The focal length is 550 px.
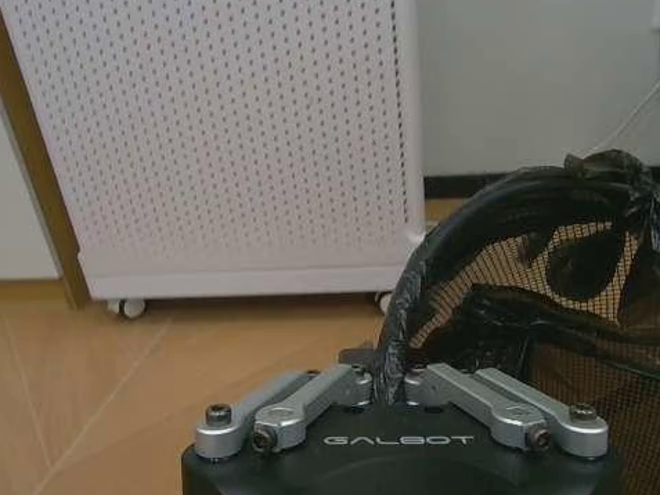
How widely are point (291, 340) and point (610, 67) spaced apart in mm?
879

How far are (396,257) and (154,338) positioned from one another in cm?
41.7

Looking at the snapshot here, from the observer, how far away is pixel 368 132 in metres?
0.740

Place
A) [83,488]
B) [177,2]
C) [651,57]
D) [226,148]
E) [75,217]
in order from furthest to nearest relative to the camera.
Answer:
1. [651,57]
2. [75,217]
3. [226,148]
4. [177,2]
5. [83,488]

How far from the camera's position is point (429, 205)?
1276mm

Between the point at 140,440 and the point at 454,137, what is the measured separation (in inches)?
35.69

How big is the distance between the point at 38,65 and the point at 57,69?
0.028m

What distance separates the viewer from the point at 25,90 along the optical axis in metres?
0.859

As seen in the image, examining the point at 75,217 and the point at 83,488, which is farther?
the point at 75,217

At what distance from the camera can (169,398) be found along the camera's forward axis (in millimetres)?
761

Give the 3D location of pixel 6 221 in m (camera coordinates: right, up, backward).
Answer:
(-0.547, 0.043, -0.938)

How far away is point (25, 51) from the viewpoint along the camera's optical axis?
2.492 feet

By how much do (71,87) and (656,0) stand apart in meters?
1.083

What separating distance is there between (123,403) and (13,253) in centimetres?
39.4

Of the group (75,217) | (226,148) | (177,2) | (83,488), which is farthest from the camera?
(75,217)

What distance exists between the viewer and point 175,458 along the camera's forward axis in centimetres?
65.6

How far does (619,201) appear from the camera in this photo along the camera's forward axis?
0.232 m

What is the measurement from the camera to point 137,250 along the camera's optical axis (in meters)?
0.879

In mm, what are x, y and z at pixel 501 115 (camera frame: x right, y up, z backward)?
(385, 296, -1200)

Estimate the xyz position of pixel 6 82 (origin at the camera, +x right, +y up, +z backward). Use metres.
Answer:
(-0.492, 0.252, -0.839)

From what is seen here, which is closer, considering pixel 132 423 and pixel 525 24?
pixel 132 423

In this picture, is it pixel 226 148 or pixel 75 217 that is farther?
pixel 75 217

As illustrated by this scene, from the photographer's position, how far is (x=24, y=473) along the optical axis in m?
0.669
